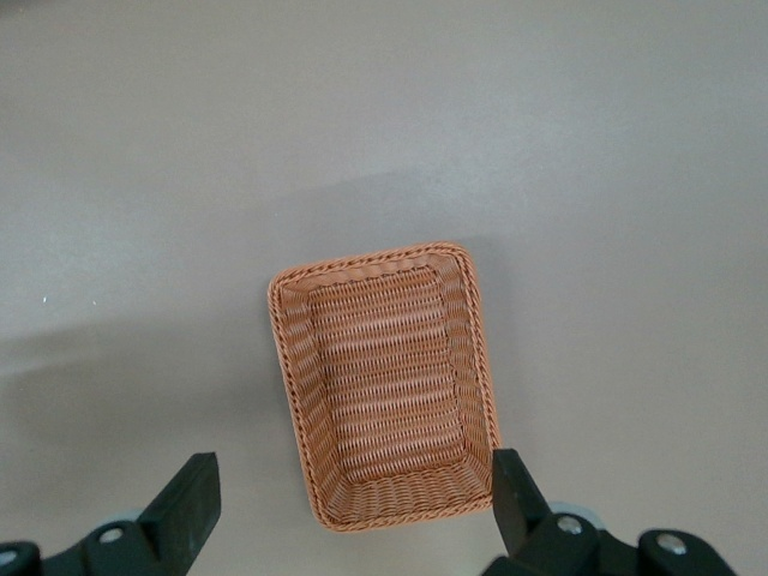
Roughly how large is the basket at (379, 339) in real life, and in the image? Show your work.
Actual span ~ 33.3 cm
Edges: (366, 255), (412, 521)
Span in pixels = sqrt((412 - 366)**2 + (521 - 255)**2) = 270 px
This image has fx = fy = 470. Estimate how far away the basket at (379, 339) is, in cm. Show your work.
Depth = focal length * actual span / span in pixels = 470 * 33.3 / 270 = 58.0 cm
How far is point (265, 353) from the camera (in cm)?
61.2
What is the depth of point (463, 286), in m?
0.542
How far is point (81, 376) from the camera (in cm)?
62.0
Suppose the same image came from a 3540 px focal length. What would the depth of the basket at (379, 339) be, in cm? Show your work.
Depth = focal length * actual span / span in pixels = 3540 * 33.3 / 270 = 436.6 cm
